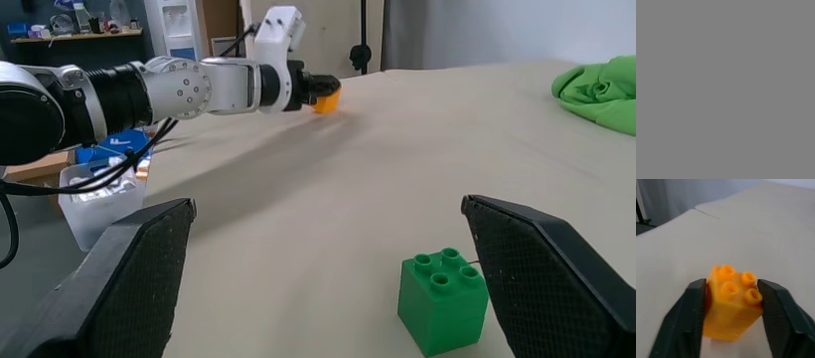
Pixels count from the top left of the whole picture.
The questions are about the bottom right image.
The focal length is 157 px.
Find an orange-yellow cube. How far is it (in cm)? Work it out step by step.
Pixel: (731, 302)
Edge pixels: (710, 301), (761, 305)
Span in pixels = √((761 - 710)² + (305 - 301)²) = 51 px
Actual span ≈ 2.9 cm
Depth = focal length · actual span / span in pixels = 157 · 2.9 / 51 = 8.9 cm
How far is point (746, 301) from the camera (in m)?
0.087
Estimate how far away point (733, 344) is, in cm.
9.7
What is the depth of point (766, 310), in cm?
8.3
